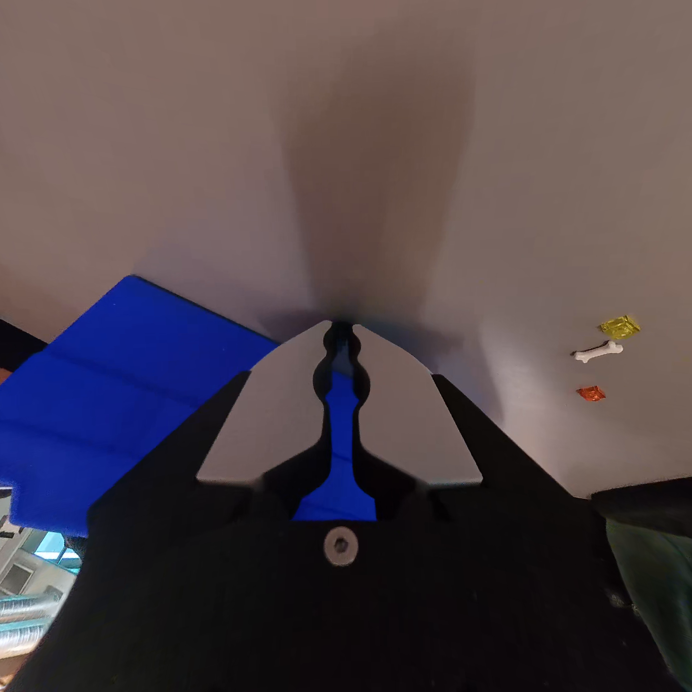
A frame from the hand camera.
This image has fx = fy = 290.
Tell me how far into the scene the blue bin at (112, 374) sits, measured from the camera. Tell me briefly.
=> Looking through the camera, the blue bin at (112, 374) is about 4.5 inches away.
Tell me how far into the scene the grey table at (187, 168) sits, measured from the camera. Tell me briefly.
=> Looking through the camera, the grey table at (187, 168) is about 3.7 inches away.
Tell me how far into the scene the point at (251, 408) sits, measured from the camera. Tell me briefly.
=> Looking through the camera, the point at (251, 408) is about 3.2 inches away.
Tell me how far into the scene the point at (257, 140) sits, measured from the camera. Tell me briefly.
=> Looking through the camera, the point at (257, 140) is about 3.2 inches away.
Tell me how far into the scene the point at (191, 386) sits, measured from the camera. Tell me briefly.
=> Looking through the camera, the point at (191, 386) is about 5.1 inches away.
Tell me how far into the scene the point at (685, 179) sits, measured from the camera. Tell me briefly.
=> Looking through the camera, the point at (685, 179) is about 2.7 inches away.
